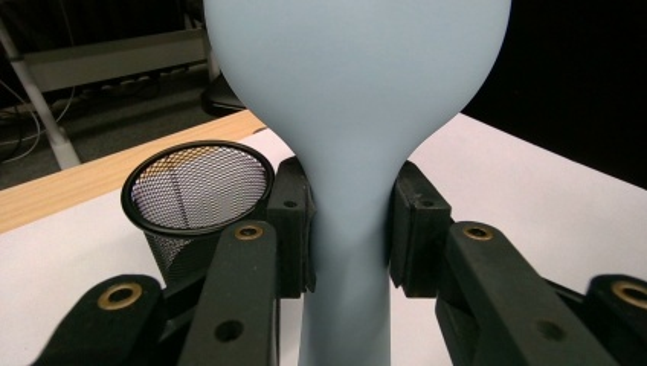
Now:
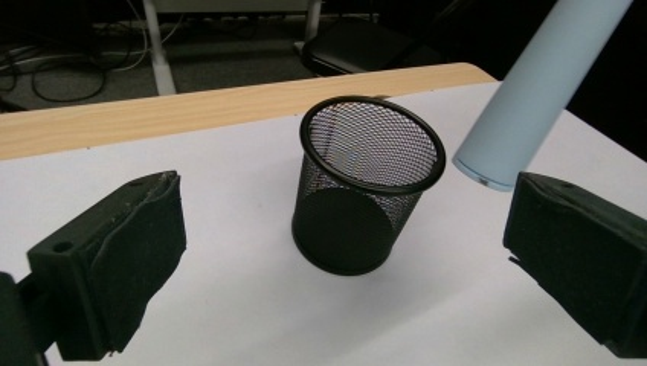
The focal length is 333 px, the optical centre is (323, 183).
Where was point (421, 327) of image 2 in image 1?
hidden
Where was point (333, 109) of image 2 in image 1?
[166, 162]
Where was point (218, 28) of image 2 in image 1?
[120, 93]
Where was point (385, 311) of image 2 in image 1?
hidden
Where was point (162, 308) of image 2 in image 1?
out of view
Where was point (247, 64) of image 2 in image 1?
[158, 122]
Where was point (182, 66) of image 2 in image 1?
[86, 140]
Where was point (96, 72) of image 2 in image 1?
out of view
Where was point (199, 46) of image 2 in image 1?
[101, 116]
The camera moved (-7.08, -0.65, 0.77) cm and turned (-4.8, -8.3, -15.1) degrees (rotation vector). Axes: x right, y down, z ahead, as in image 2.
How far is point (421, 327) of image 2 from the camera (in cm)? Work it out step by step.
Same point in image 1: hidden, so can't triangulate
Depth by eye ≈ 22.6 cm
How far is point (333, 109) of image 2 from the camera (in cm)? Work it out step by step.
Same point in image 1: (166, 162)
Lens distortion: small
With the camera's turn undone = (166, 162) rotated by (4.8, 8.3, 15.1) degrees = (233, 103)
Shift in x = 233 - 333 = -100 px
Pixels from centre = 233 - 323 = -90 px
Depth = (focal length · move right - pixels from centre · move ahead) / shift = (333 · (-7.08) - (-90) · 0.77) / (-100) = (-2357.64 - (-69.3)) / (-100) = -2288.34 / (-100) = 22.9 cm
